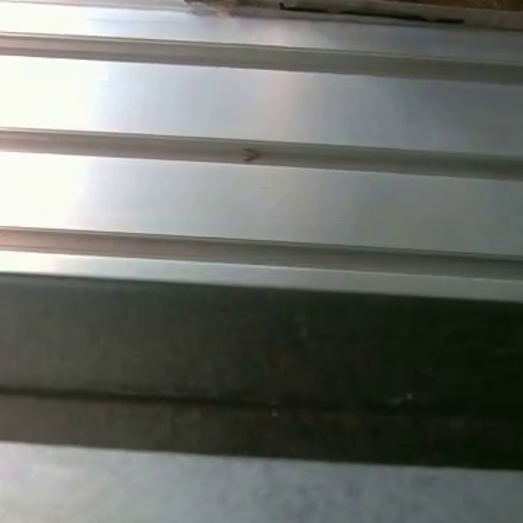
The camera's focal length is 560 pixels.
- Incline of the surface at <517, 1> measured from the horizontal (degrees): 7 deg
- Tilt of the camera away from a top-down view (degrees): 11 deg
